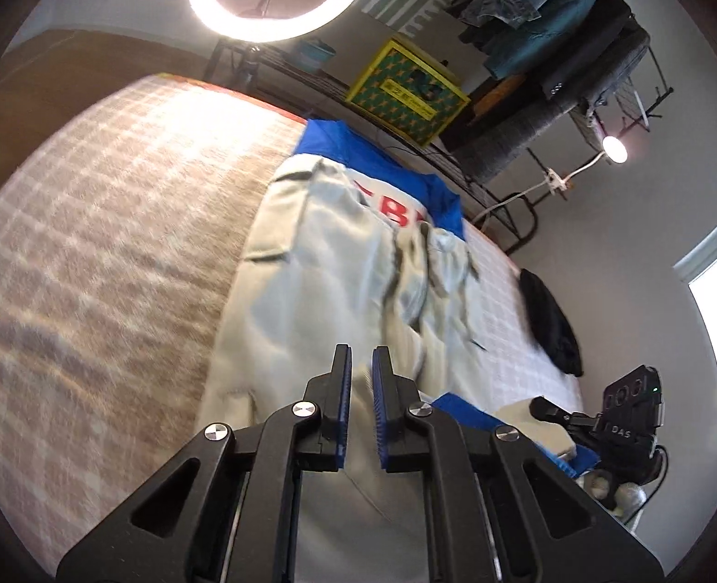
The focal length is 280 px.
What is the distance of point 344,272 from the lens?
23.7cm

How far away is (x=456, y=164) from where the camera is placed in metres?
1.141

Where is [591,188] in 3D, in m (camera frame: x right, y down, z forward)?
(1.399, -0.609, 1.183)

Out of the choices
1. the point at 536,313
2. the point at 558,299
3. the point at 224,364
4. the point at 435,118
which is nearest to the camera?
the point at 224,364

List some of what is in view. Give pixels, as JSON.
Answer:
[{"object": "pink-and-white checked bed cover", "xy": [106, 268]}]

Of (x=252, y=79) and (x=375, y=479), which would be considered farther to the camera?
(x=252, y=79)

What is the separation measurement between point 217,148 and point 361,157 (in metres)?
0.214

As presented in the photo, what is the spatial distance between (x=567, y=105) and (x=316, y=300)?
3.033ft

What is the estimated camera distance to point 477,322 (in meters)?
0.347

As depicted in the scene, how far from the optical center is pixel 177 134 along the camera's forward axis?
0.820 feet

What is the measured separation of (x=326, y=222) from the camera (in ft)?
0.800

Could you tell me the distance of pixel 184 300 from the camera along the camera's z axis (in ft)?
0.604

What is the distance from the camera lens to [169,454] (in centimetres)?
12.8

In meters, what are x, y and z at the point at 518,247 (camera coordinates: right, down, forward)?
(0.790, -0.215, 1.222)

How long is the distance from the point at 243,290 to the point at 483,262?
0.458 metres

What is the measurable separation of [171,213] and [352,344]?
19.8 centimetres

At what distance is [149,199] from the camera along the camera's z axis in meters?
0.199

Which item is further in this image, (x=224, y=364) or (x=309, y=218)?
(x=309, y=218)
